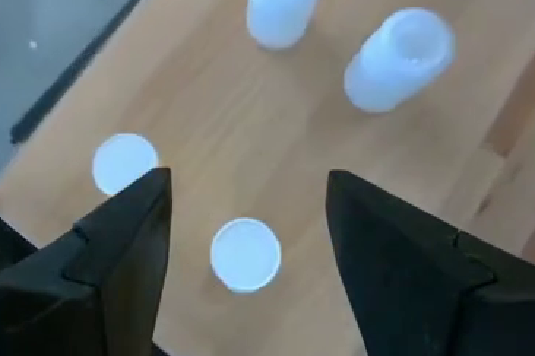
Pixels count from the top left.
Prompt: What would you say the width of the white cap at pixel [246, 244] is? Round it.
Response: 1 in

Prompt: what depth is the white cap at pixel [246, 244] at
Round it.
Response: 7 in

